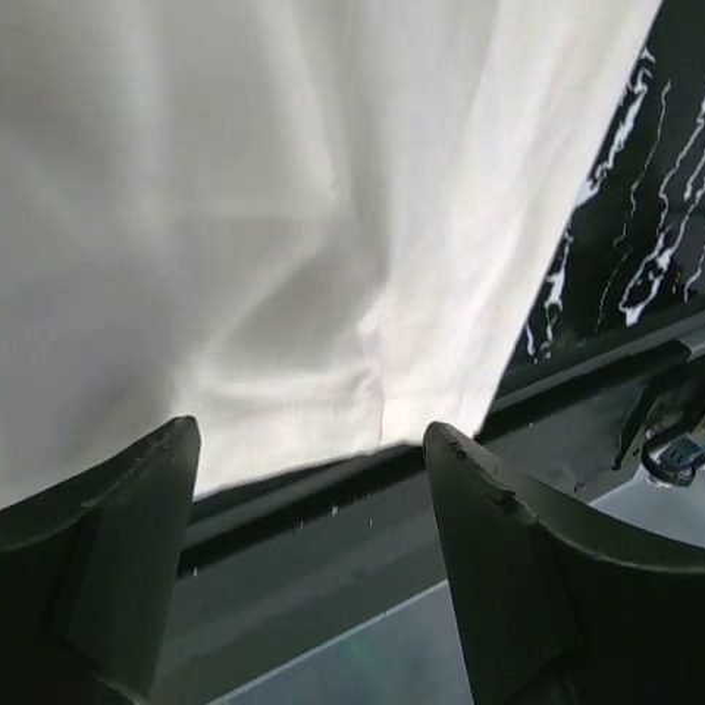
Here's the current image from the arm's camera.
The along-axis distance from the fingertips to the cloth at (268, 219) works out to 1.5 in.
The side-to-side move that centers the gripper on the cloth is 0.4 in left.
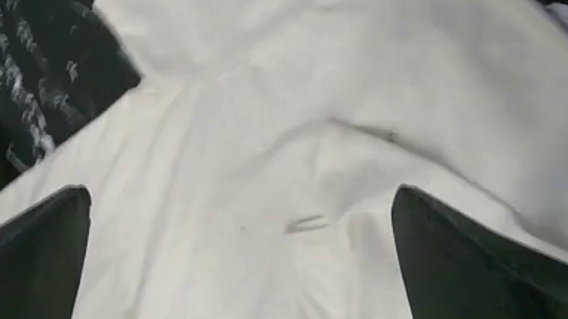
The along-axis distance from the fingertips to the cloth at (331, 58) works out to 7.4 in.
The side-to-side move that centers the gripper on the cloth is 2.2 in right.
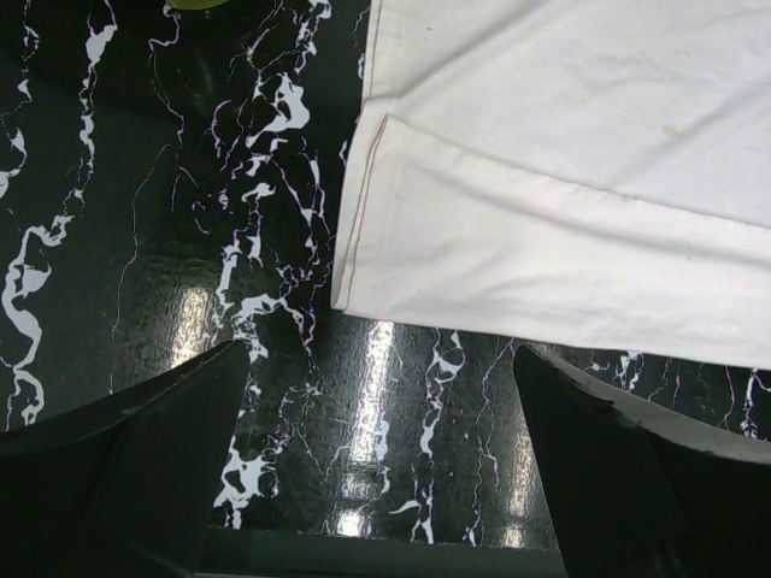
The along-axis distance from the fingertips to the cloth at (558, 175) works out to 8.9 in.
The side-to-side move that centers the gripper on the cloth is 5.3 in right.
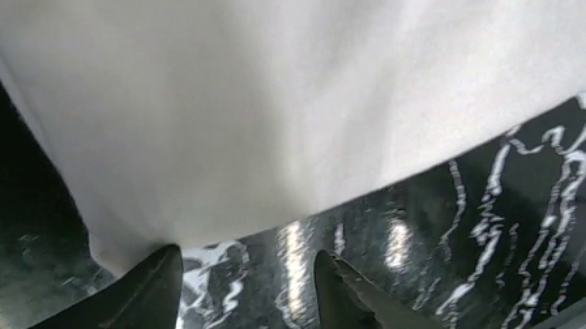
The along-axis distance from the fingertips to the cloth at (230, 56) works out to 0.6 in.
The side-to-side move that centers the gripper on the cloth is 0.1 in left.
